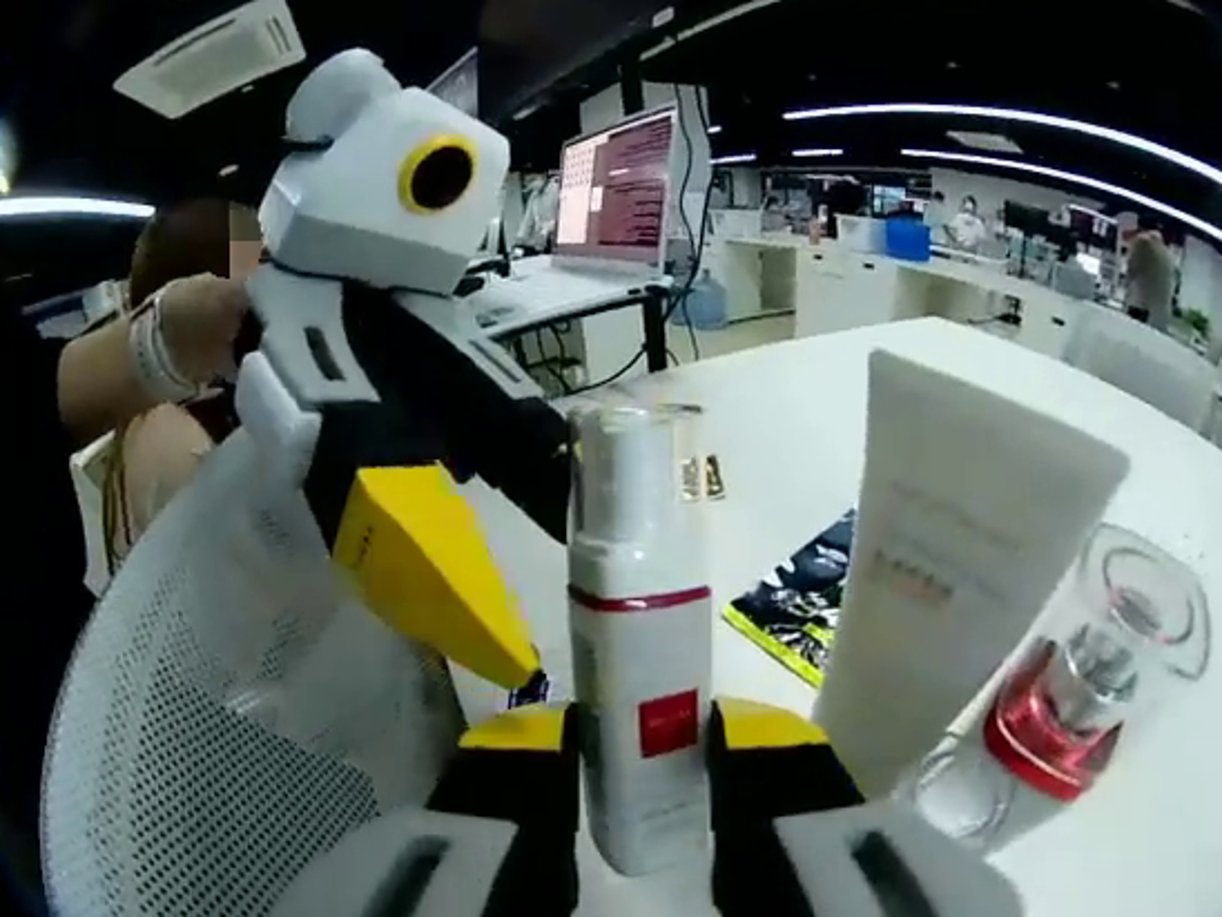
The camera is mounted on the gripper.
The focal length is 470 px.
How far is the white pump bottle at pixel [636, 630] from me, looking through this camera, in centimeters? The white pump bottle at pixel [636, 630] sits about 9.1cm away.
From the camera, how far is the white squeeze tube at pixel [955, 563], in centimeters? The depth is 8.4cm.
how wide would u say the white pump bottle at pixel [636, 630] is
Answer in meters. Around 0.030m, I'd say.
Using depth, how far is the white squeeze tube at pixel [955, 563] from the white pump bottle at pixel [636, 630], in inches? It comes to 2.7in.
